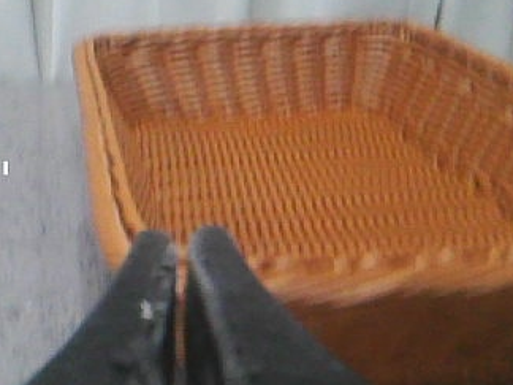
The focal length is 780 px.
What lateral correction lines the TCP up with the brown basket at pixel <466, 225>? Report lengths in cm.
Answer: right 14.1
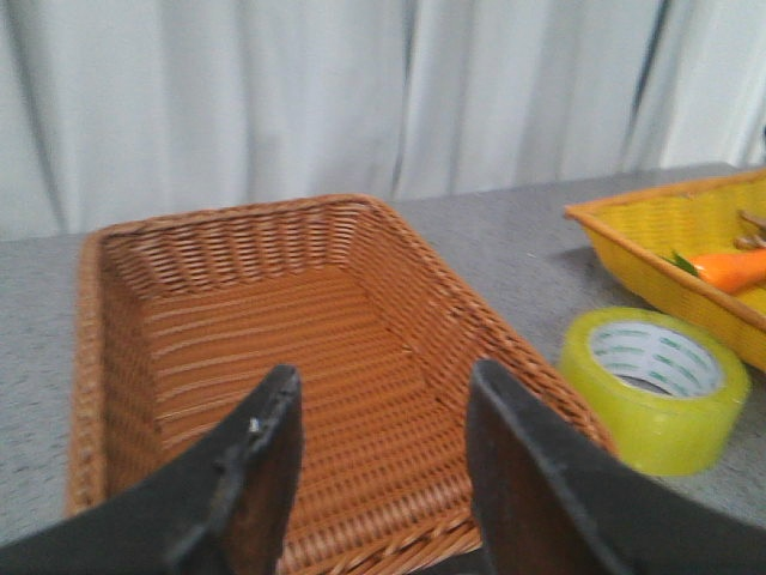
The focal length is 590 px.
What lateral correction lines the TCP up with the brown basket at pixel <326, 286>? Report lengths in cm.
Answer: left 4.3
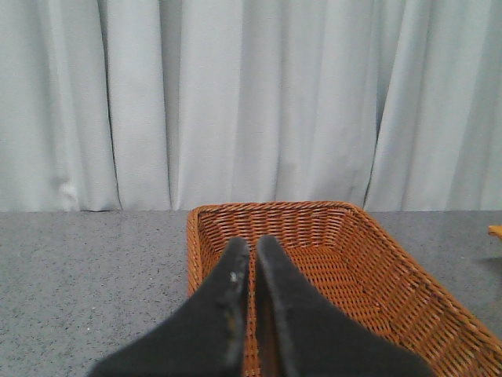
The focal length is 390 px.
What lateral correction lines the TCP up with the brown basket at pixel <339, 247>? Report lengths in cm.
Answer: right 12.6
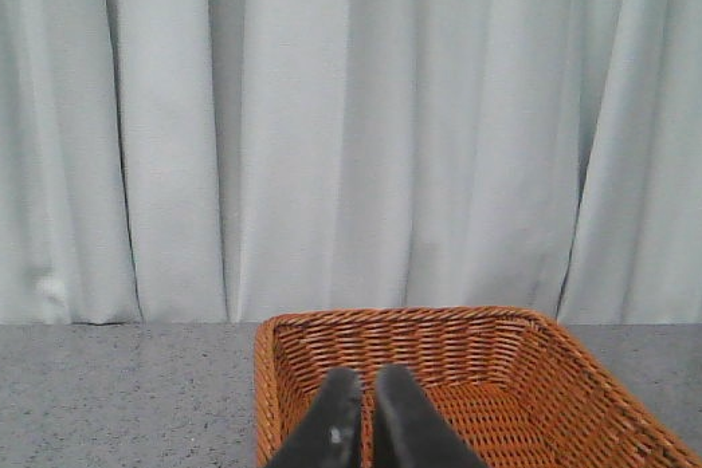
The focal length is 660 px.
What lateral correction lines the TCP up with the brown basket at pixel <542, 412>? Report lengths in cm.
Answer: right 13.6
